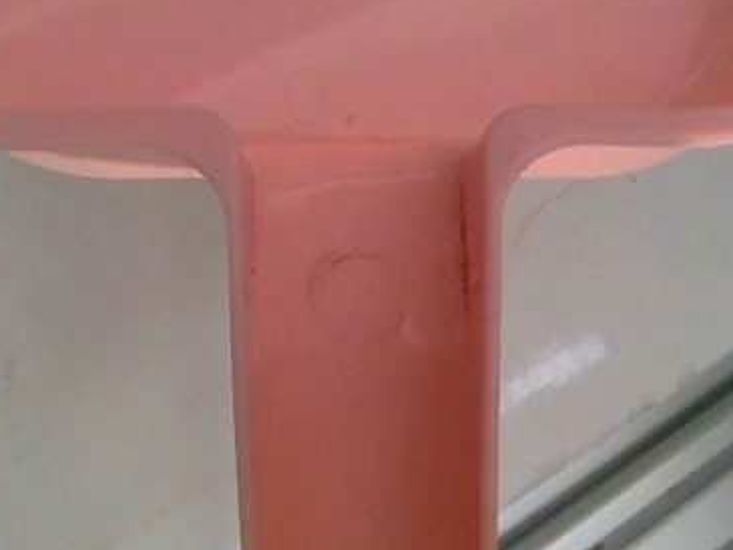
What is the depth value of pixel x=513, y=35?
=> Close to 11.4 centimeters.
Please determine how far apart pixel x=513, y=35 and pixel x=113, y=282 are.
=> Just about 13.3 centimeters.
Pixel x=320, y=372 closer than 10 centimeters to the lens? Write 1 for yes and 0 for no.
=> 1
